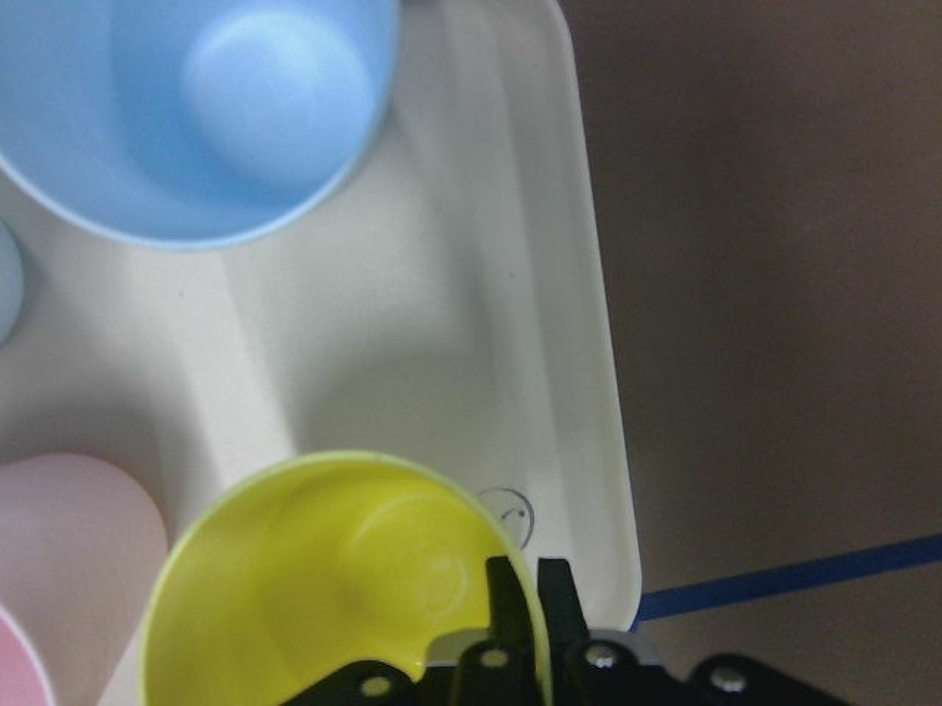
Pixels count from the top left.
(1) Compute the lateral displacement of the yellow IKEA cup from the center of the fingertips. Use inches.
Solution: 2.0 to the left
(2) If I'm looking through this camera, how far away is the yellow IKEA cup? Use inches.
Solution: 7.8
